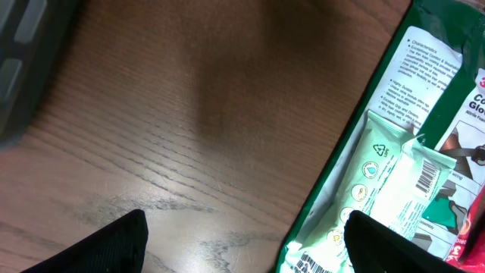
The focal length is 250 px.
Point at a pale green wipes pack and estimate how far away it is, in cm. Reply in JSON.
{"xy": [398, 171], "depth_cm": 18.5}
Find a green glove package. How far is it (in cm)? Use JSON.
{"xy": [425, 93], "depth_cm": 19.8}
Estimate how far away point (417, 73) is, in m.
0.20
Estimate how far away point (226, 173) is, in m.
0.20
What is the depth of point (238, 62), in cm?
19.3
